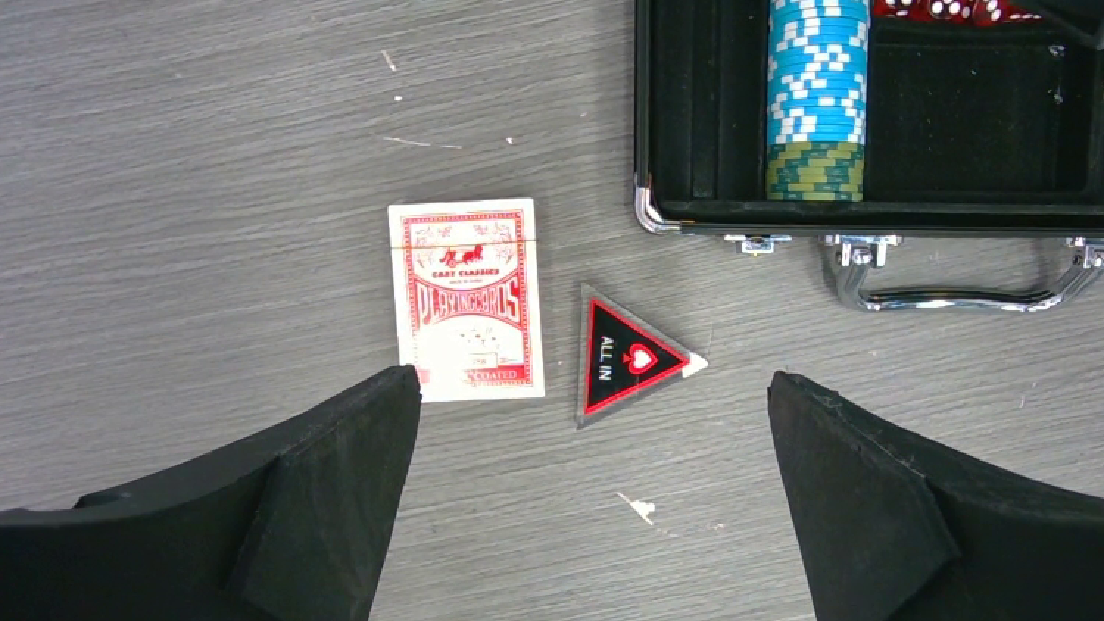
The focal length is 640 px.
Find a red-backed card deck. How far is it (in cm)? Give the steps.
Pixel: (462, 242)
Edge pixels: (461, 203), (471, 400)
Span in pixels = sqrt((471 - 461)**2 + (400 - 203)**2) = 197 px
True span ~ 8.9 cm
Depth = focal length * true span / span in pixels = 640 * 8.9 / 197 = 28.9 cm
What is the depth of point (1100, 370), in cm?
30.6
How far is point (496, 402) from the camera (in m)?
0.31
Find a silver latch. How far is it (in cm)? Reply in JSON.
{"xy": [752, 245], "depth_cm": 26.8}
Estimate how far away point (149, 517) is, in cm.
6.2
